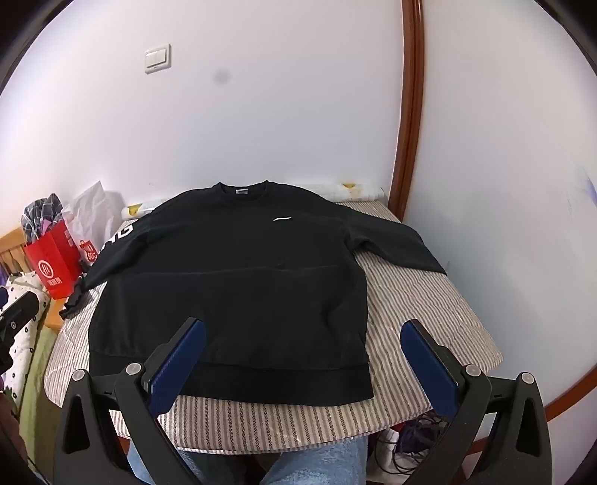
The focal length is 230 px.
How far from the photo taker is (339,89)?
22.89 inches

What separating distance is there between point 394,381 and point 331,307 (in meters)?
0.155

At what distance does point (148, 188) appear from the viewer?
64.0 centimetres

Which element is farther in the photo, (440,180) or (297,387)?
(440,180)

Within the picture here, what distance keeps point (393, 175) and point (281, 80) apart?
1.669ft

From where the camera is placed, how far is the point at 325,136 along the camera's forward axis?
2.193 ft

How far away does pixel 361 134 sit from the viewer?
26.70 inches

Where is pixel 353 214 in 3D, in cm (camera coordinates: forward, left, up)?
(64.0, -14.1, 11.2)

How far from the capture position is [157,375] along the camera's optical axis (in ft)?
0.210

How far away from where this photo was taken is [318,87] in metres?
0.569

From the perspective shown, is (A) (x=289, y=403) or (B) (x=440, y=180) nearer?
(A) (x=289, y=403)

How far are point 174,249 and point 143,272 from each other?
101 millimetres

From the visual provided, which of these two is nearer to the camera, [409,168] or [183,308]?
[183,308]

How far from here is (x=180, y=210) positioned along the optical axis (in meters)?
0.613

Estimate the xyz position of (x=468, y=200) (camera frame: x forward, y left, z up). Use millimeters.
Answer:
(480, -431, 140)

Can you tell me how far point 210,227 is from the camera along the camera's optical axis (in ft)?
1.863

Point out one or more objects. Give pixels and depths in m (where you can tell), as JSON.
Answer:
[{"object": "ribbed hem band", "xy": [261, 388]}, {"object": "plain sleeve", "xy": [403, 246], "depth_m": 0.532}]

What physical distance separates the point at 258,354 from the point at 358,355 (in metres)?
0.137
